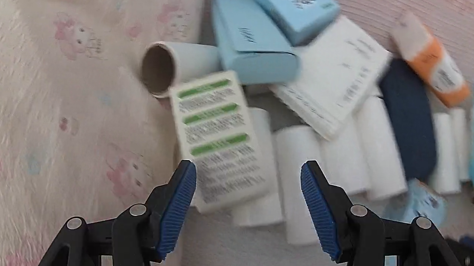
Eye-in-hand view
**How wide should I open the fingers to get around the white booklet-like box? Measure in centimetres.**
7.7 cm

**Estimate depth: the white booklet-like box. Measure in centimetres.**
20.4 cm

